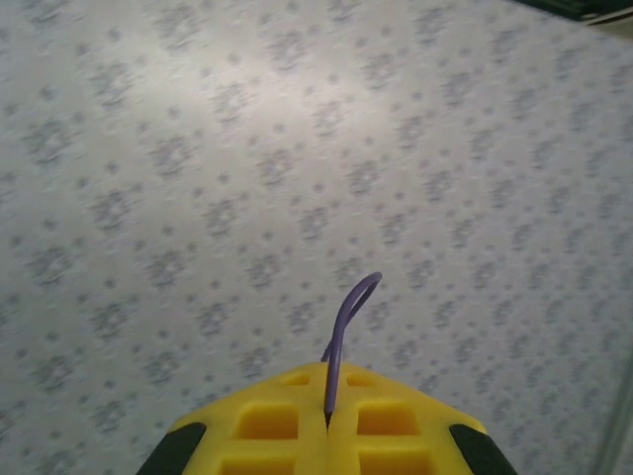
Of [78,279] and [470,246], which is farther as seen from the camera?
[470,246]

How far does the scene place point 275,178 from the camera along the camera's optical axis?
1.529 feet

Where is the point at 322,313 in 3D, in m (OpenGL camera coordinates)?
(0.002, -0.103, -0.533)

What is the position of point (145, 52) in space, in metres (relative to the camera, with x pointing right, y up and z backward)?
(-0.178, 0.188, -0.390)

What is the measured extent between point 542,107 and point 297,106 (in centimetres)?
37.2

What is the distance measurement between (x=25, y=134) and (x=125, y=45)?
0.429 feet

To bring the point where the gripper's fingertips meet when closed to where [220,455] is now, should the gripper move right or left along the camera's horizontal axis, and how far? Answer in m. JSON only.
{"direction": "left", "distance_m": 0.017}

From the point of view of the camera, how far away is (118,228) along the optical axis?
0.424 m

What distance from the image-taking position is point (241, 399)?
0.240 feet

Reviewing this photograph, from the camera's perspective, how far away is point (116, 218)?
421 millimetres

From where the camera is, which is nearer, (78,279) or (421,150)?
(78,279)

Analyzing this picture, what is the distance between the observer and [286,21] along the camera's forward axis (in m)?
0.425

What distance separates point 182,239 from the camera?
0.449 metres

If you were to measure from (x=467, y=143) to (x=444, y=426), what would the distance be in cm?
53.5

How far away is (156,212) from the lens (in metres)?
0.432

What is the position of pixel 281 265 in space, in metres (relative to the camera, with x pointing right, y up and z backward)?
(-0.051, -0.035, -0.496)

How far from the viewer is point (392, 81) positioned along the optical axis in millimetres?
482

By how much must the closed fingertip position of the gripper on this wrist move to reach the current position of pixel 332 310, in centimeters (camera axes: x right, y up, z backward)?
(1.4, -6.5, -44.4)

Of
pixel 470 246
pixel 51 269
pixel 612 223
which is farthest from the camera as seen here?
pixel 612 223

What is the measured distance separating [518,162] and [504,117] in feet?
0.242

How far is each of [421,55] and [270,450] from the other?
0.518 meters

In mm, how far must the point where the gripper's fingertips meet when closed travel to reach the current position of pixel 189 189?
387

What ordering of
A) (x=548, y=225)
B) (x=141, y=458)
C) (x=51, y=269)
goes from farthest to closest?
(x=548, y=225) → (x=141, y=458) → (x=51, y=269)

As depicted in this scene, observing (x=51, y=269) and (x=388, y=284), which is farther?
(x=388, y=284)

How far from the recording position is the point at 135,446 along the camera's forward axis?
495 millimetres

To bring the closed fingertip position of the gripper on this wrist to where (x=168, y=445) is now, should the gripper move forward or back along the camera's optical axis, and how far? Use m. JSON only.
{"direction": "back", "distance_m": 0.033}

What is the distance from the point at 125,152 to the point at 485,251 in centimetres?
51.0
